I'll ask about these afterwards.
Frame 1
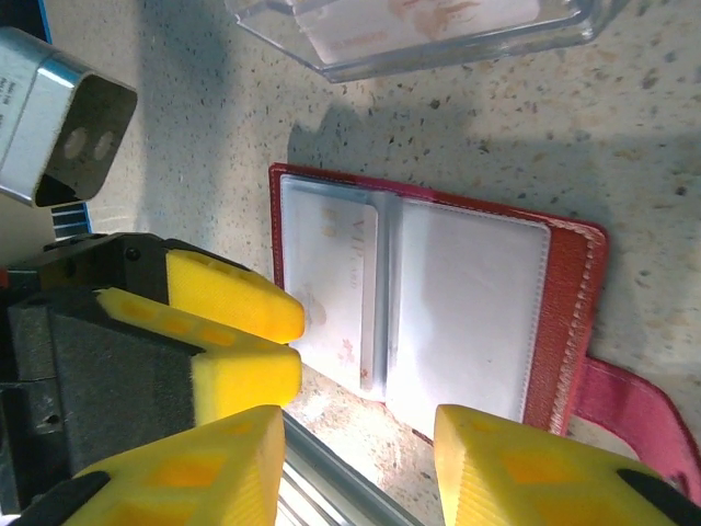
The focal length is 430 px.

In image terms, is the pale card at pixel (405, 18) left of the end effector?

No.

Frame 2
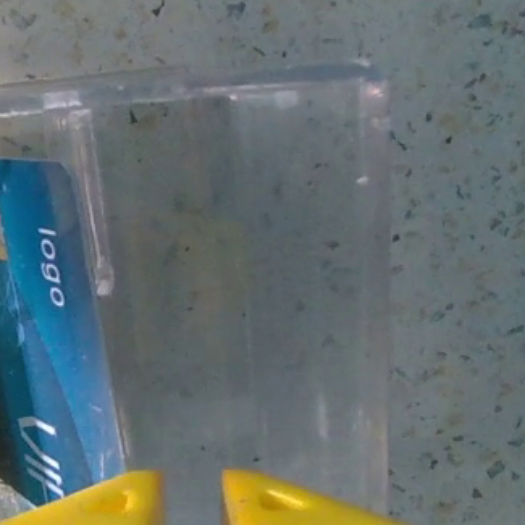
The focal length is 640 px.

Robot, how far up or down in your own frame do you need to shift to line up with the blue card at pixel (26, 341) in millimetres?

Up: 19 mm.

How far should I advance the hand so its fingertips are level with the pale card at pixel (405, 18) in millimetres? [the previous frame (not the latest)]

93 mm.

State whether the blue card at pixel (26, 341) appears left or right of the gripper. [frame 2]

Left.

